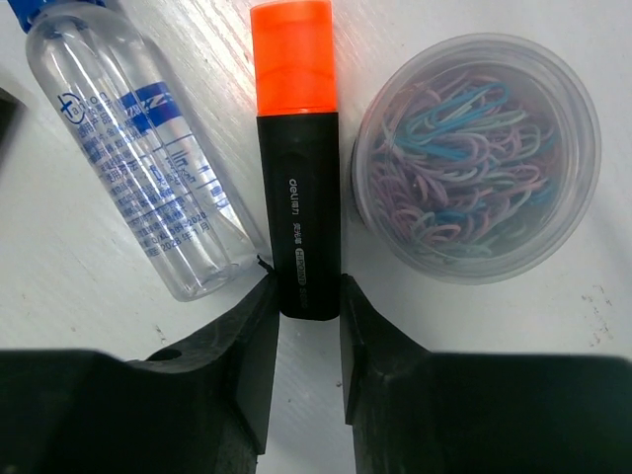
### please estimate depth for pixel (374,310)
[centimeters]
10.5

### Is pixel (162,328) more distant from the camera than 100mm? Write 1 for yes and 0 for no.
1

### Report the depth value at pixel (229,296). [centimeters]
15.0

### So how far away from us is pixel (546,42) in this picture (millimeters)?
130

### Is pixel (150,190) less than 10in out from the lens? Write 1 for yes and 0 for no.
1

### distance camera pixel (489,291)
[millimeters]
155

